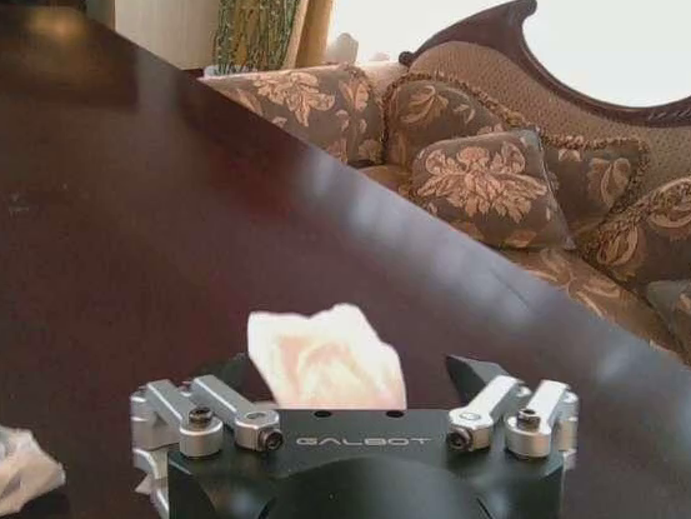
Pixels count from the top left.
Along the camera's viewing axis, the surface at <459, 83> is 4.5 feet out.
The depth of the surface at <675, 255> is 3.5 feet.
The surface at <364, 140> has a depth from the camera of 4.6 feet.
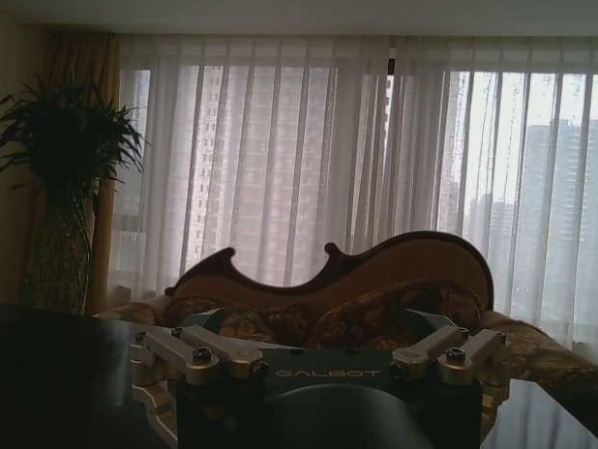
Along the camera's viewing axis, the surface at <288, 187> is 8.6 feet out.
The depth of the surface at <100, 309> is 8.9 feet.
The surface at <245, 27> has a depth from the camera of 8.0 feet.
